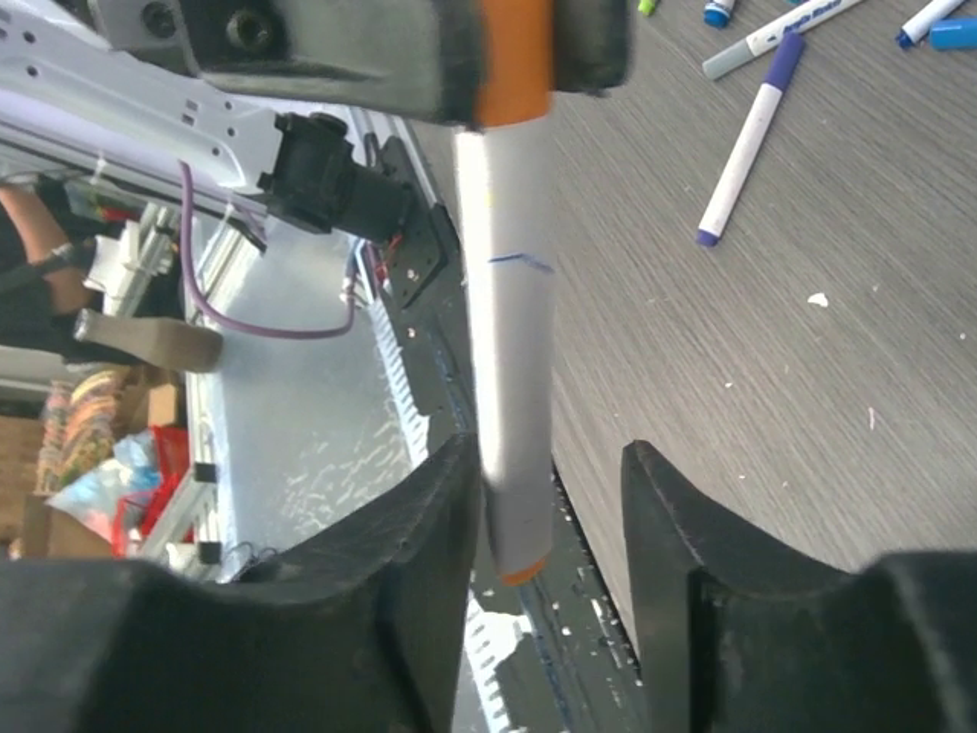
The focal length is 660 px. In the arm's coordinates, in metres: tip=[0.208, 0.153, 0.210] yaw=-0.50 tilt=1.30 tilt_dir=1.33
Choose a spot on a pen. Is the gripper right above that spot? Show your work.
Pen: pixel (782, 67)
Where the gripper would land: (864, 520)
Gap right in the picture ~ -0.003 m
Gap up in the picture ~ 0.242 m
Picture right, in the arm's axes = (cos(yaw), sin(yaw)) = (cos(-0.50), sin(-0.50)) = (0.878, -0.479)
Picture up, in the arm's axes = (-sin(yaw), cos(yaw)) = (0.479, 0.878)
Move = gap right * picture right + gap up * picture up = -0.003 * (0.878, -0.479) + 0.242 * (0.479, 0.878) = (0.113, 0.214) m
Goal = tip + move = (0.208, 0.153) + (0.113, 0.214) = (0.321, 0.367) m
Distance to move = sqrt(0.113**2 + 0.214**2) = 0.242 m
Lined up (within 0.02 m)? 0.242 >= 0.02, so no
